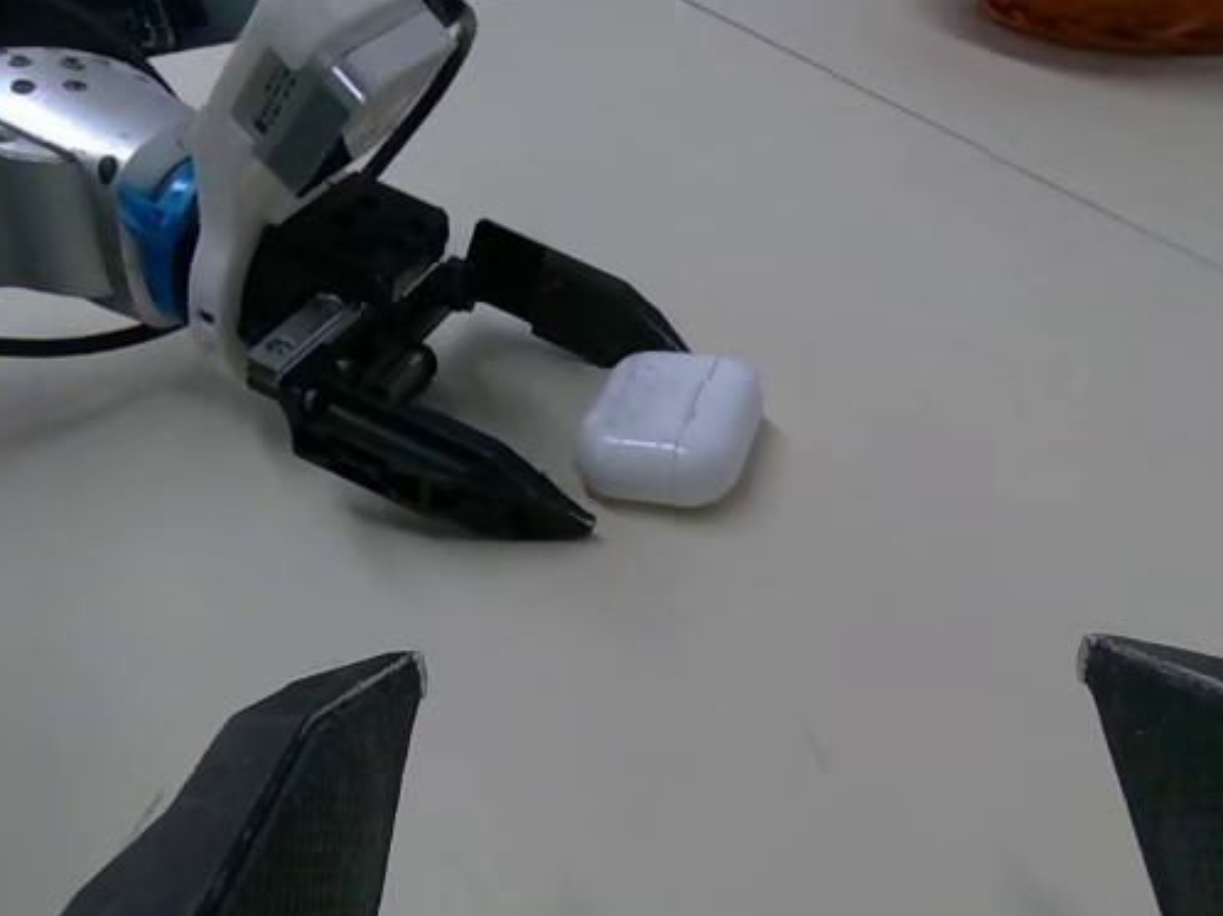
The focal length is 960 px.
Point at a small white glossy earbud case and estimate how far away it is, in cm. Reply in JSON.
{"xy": [671, 423], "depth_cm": 25.7}
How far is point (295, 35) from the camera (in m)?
0.207
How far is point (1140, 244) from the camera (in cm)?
33.5
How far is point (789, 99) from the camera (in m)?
0.453
